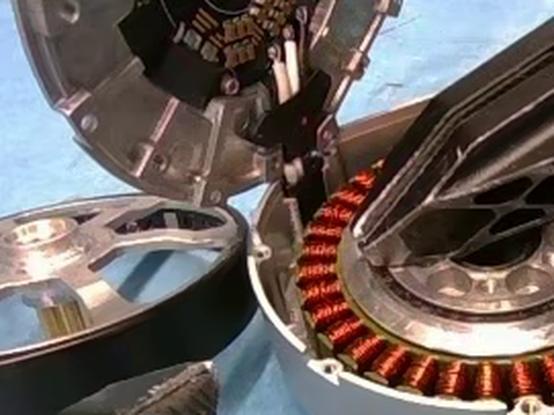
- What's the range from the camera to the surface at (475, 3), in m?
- roughly 0.299 meters
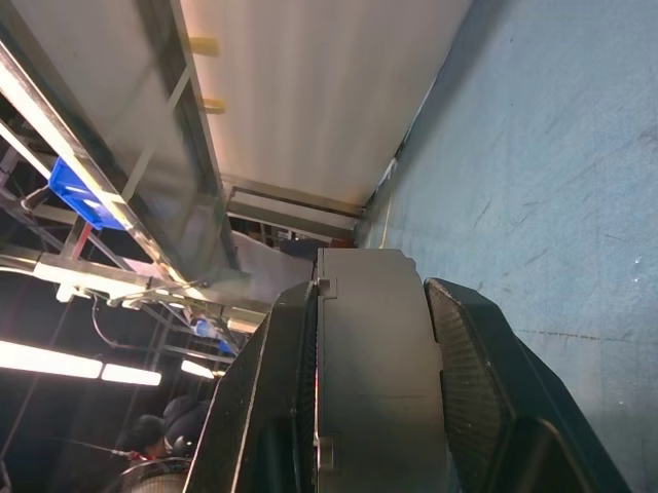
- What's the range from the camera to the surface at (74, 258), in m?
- roughly 0.969 meters
